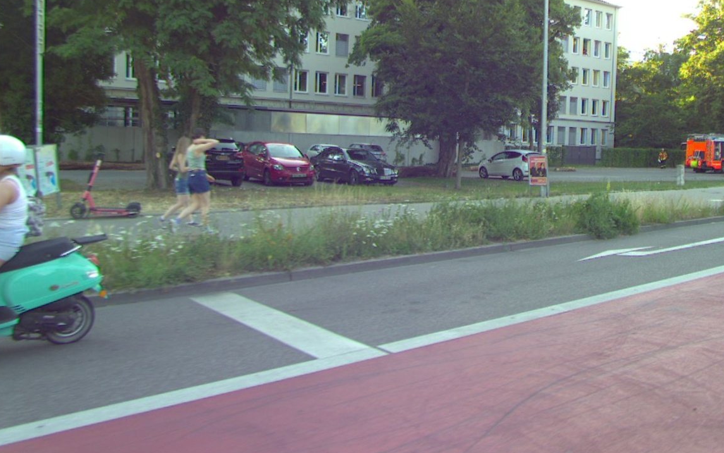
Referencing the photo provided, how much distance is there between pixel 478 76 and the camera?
823 inches

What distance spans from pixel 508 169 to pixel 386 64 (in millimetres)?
8098

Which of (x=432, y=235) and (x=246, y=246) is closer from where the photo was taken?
(x=246, y=246)

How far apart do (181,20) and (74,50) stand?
301 centimetres

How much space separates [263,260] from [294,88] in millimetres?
43650

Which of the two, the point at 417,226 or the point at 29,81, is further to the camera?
the point at 29,81

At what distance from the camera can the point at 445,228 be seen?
409 inches

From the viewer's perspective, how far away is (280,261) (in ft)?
27.3

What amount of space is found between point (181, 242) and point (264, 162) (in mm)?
14645

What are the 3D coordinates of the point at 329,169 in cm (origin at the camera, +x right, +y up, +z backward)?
(-129, 222, -2546)

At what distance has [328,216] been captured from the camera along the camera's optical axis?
9055mm

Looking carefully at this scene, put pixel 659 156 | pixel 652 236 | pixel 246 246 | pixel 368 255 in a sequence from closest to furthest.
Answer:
pixel 246 246, pixel 368 255, pixel 652 236, pixel 659 156

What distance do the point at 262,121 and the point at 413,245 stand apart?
31426 mm

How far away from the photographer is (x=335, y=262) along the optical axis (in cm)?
861

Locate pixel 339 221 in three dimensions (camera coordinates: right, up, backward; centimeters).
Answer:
(-33, 9, -958)

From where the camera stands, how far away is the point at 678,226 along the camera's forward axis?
1316cm

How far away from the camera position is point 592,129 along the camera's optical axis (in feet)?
223

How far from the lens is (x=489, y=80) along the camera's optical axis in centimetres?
2089

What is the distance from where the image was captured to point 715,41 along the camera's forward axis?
2679 inches

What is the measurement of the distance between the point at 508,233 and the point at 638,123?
59871 mm

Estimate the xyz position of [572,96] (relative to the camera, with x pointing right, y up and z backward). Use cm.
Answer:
(2300, 1356, -6606)

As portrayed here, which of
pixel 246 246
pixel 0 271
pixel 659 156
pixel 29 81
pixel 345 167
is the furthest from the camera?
pixel 659 156

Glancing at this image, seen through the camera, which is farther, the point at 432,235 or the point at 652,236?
the point at 652,236
